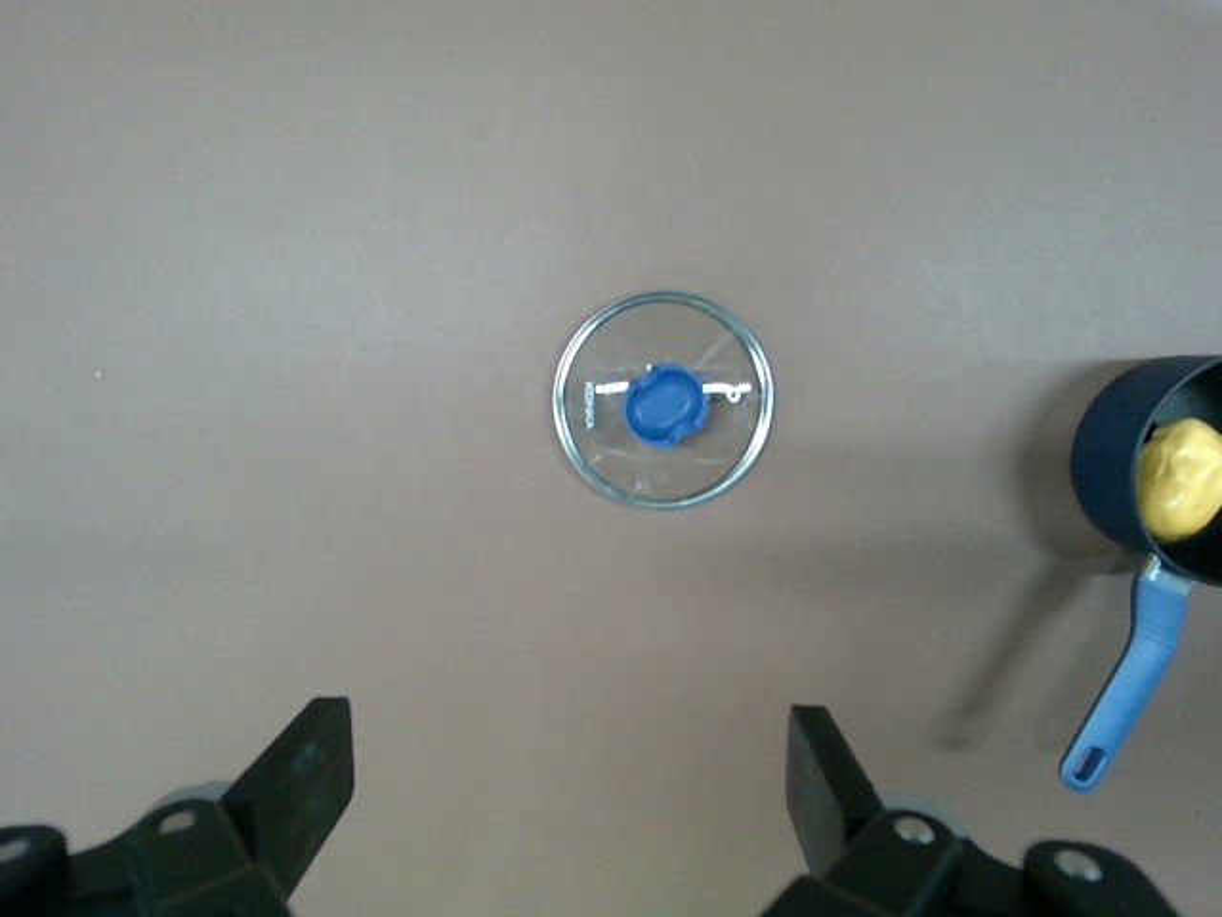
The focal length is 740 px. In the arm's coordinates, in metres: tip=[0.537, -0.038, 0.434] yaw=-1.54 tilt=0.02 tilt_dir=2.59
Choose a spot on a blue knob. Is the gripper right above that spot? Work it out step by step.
Blue knob: at (663, 400)
Where the gripper would land: (610, 488)
Offset right in the picture ≈ 0.041 m
Offset up in the picture ≈ 0.072 m
Picture right, in the arm's axes = (cos(yaw), sin(yaw)) = (cos(-1.54), sin(-1.54)) = (0.031, -1.000)
Picture up, in the arm's axes = (-sin(yaw), cos(yaw)) = (1.000, 0.031)
Move = offset right × picture right + offset up × picture up = 0.041 × (0.031, -1.000) + 0.072 × (1.000, 0.031) = (0.073, -0.039) m
Goal = tip + move = (0.537, -0.038) + (0.073, -0.039) = (0.610, -0.077) m
Distance to move = √(0.073² + (-0.039)²) = 0.083 m
Lined up (within 0.02 m)? 0.083 ≥ 0.02, so no
